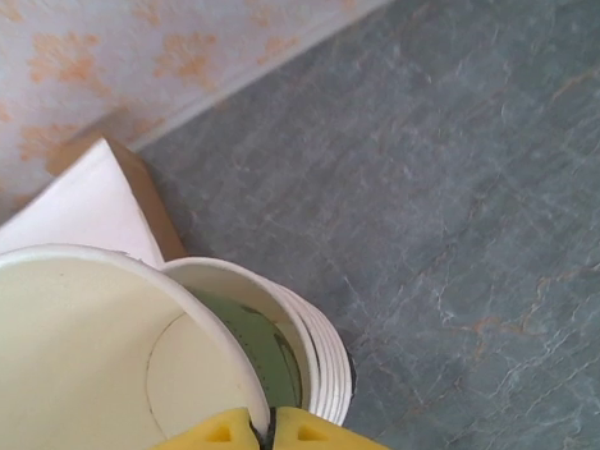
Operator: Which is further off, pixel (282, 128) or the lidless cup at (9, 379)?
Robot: pixel (282, 128)
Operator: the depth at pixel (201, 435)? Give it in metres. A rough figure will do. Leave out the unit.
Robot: 0.08
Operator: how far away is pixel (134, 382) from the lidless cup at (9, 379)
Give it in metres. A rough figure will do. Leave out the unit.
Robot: 0.04
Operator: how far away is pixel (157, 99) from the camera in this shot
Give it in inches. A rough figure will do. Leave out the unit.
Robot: 17
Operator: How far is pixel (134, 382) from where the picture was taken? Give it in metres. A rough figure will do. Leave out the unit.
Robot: 0.15
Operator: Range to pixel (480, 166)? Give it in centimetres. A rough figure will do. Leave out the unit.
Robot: 36
